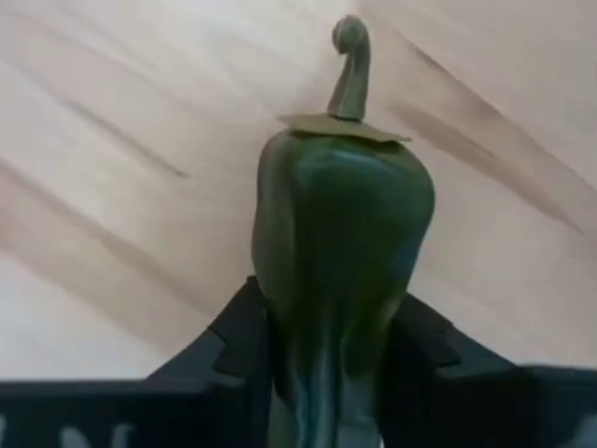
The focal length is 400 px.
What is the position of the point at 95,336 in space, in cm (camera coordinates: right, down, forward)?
(-5.7, 3.1, 10.9)

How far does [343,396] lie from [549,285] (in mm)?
65

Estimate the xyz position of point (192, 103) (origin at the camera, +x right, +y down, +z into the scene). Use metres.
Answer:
(-0.026, -0.029, 0.097)

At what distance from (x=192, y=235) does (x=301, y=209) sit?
0.145ft

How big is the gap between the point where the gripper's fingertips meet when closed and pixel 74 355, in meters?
0.07

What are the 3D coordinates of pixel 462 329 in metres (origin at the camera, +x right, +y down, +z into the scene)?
(0.043, 0.028, 0.108)

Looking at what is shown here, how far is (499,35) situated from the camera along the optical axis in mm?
94

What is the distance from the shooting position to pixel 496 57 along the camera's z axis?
95mm

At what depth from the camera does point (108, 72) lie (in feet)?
0.31

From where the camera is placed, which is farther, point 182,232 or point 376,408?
point 182,232

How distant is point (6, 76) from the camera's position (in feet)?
0.32

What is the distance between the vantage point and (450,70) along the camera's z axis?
0.10 meters

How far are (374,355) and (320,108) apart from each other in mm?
57

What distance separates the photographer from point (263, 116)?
0.10m

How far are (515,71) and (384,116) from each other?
0.103 ft

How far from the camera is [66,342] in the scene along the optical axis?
10.9 centimetres

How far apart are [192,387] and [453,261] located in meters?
0.09

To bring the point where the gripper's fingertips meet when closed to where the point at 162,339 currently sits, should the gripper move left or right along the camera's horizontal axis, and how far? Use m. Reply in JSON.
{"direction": "left", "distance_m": 0.042}

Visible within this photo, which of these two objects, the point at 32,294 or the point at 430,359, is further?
the point at 32,294

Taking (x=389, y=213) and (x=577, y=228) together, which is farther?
(x=577, y=228)

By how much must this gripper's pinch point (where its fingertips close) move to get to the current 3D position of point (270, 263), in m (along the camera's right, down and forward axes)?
(-0.010, -0.011, -0.031)

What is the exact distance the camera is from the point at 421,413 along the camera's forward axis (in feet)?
0.22

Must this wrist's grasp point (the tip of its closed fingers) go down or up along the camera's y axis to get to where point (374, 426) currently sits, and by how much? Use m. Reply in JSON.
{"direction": "down", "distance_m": 0.021}

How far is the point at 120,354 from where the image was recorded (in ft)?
0.36

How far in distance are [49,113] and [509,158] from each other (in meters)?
0.12
